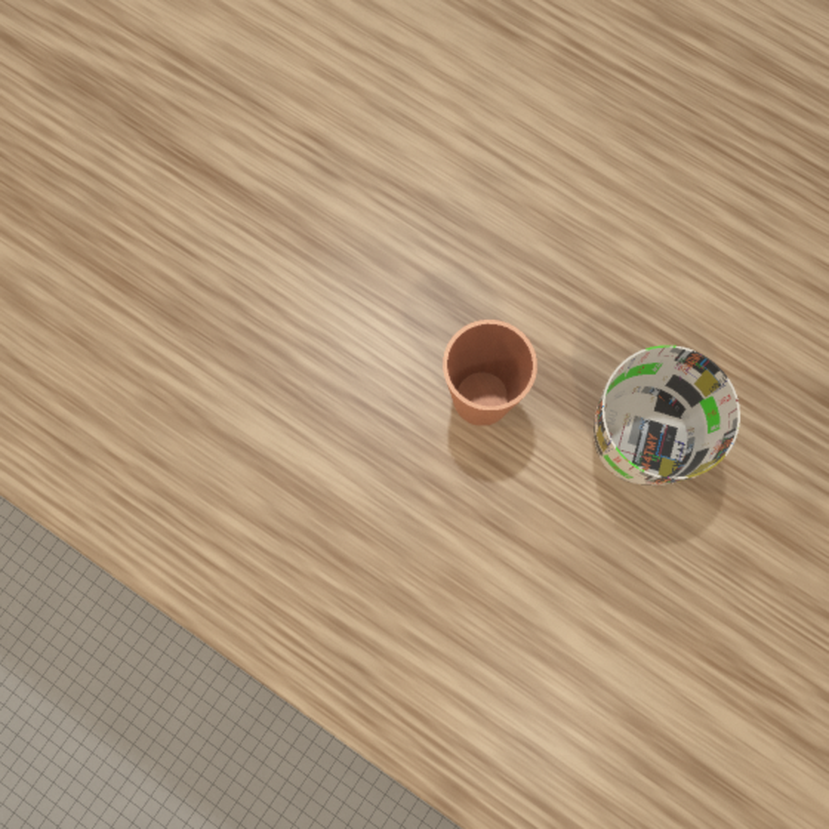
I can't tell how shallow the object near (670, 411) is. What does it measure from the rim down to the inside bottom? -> 9 centimetres
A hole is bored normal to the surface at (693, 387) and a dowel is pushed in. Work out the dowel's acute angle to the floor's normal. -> 83°
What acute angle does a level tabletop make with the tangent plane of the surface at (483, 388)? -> 0°
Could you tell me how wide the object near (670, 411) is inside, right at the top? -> 9 centimetres
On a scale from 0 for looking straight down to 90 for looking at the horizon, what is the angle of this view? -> 13°
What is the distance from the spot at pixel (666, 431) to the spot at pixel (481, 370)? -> 16 centimetres
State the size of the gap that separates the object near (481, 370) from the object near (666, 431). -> 5 centimetres
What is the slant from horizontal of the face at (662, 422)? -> 0°
